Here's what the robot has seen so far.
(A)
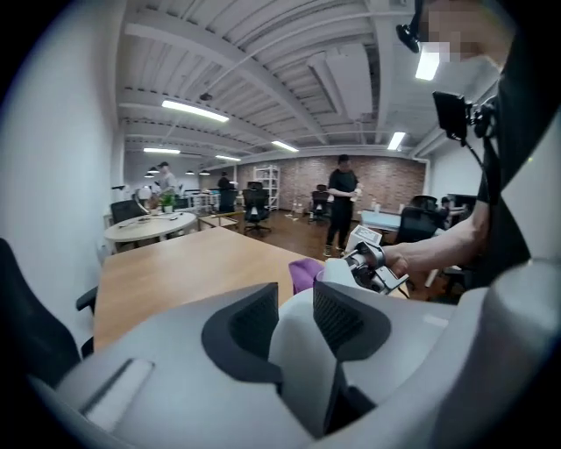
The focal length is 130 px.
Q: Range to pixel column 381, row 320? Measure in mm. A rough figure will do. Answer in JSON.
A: {"result_mm": 53}
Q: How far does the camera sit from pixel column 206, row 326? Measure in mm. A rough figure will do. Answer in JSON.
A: {"result_mm": 56}
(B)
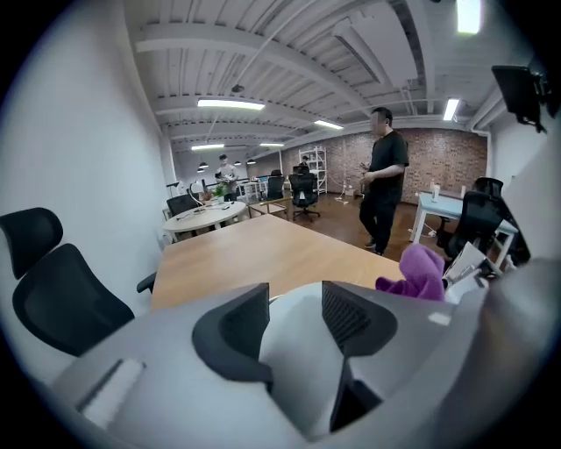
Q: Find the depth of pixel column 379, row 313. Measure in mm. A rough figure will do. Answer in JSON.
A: {"result_mm": 49}
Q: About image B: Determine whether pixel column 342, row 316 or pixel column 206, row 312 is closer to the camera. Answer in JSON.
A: {"result": "pixel column 206, row 312"}
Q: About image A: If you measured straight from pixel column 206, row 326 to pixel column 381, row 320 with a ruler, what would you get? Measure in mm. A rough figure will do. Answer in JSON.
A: {"result_mm": 97}
